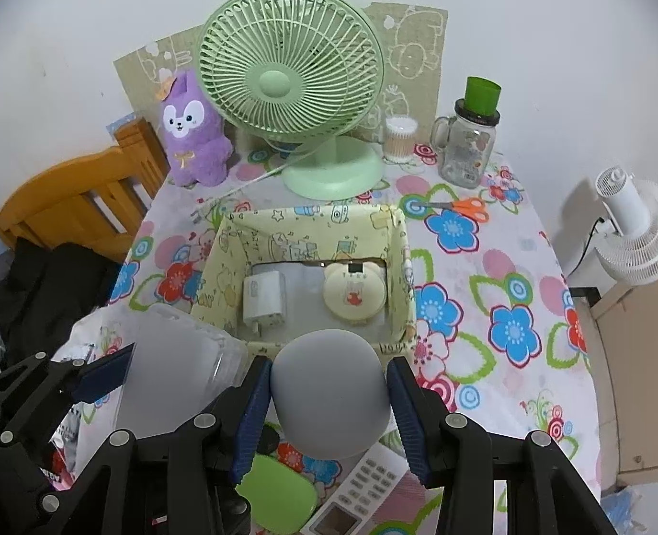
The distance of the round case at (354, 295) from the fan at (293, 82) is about 24.5cm.
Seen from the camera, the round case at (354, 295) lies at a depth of 33.5cm.
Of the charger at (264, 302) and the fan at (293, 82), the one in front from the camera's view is the fan.
